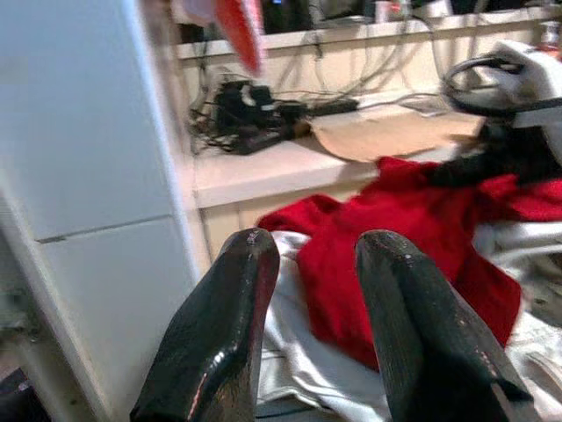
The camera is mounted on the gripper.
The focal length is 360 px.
Of the two, the surface at column 84, row 255 and the surface at column 376, row 249, the one nearest the camera is the surface at column 376, row 249.
Of the two, the surface at column 503, row 297 and the surface at column 415, row 172, the one nearest the camera is the surface at column 503, row 297.
Of the two, the surface at column 84, row 332 and the surface at column 288, row 140, the one nearest the camera is the surface at column 84, row 332.
As the crow flies, the surface at column 415, row 172 to the surface at column 84, row 255 is 32.8 cm.
The surface at column 274, row 87 sits 100.6 cm from the camera.
Between the surface at column 503, row 297 and the surface at column 274, row 87, the distance is 87.4 cm.
The surface at column 288, row 140 and the surface at column 376, row 249 sit about 75.9 cm from each other.
